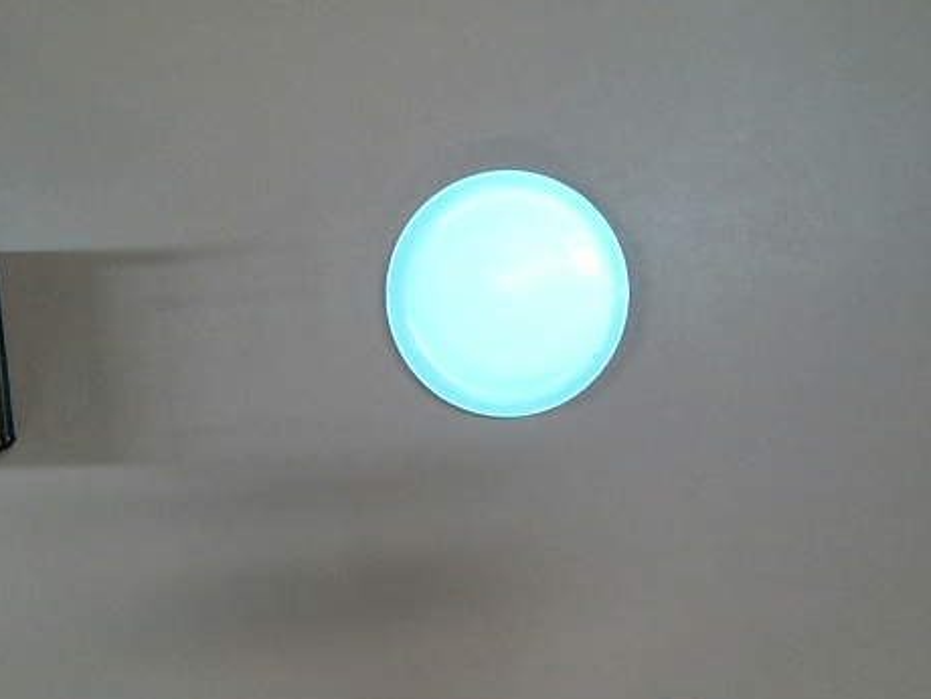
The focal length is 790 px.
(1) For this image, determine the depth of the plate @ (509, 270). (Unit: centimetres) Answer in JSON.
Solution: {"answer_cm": 60.0}
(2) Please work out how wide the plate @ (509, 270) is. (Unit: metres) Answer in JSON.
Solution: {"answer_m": 0.184}
